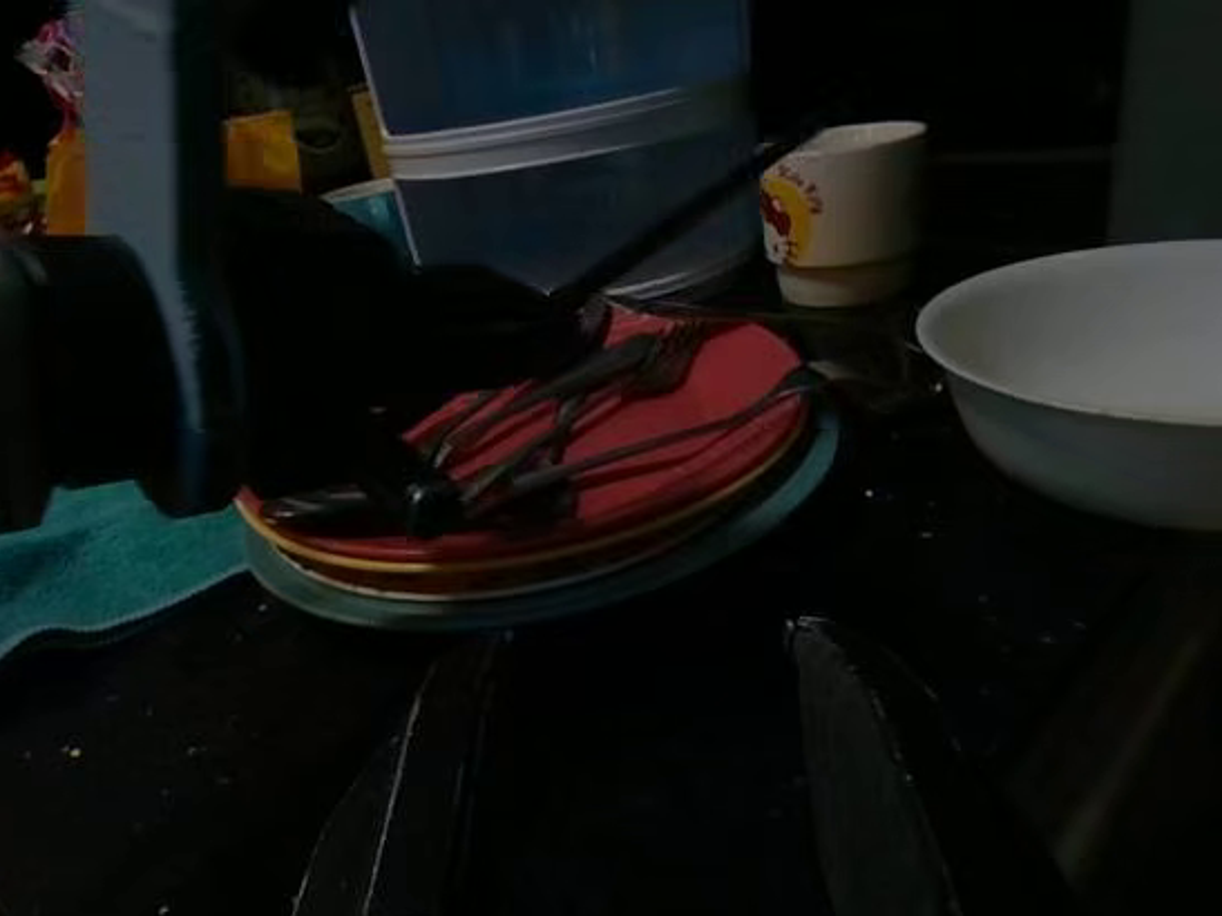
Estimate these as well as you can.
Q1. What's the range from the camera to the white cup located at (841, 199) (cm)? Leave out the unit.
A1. 44.7

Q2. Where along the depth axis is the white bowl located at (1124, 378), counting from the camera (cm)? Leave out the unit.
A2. 31.4

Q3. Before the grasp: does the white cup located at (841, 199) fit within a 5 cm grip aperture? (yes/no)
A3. No.

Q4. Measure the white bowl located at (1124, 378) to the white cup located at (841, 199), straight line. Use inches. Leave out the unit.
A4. 7.2

